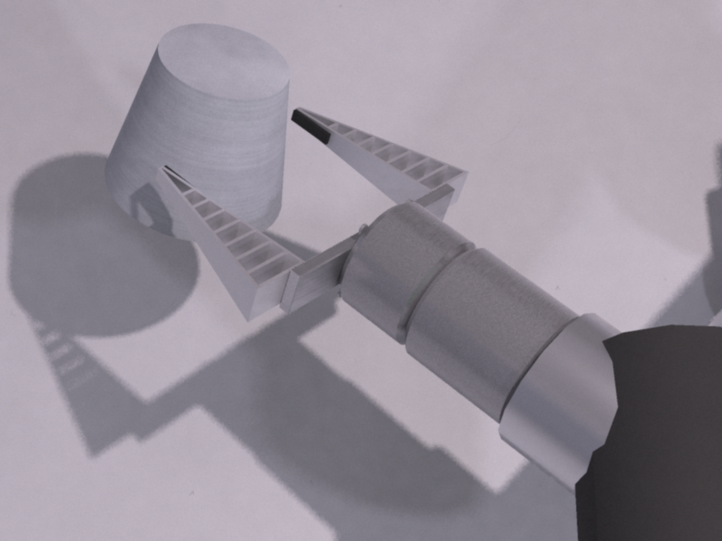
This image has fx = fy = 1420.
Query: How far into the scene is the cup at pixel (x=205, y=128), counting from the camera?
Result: Maybe 65.7 cm.
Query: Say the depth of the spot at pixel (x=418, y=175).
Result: Approximately 71.2 cm.
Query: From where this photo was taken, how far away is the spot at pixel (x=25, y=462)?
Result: About 78.9 cm from the camera.
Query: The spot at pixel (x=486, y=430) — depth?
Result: The camera is 80.6 cm from the spot at pixel (x=486, y=430).
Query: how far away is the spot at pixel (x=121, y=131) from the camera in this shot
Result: Approximately 69.6 cm.
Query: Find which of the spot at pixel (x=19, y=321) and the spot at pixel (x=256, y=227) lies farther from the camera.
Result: The spot at pixel (x=19, y=321) is the farther one.
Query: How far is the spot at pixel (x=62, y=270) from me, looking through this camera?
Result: About 84.7 cm.
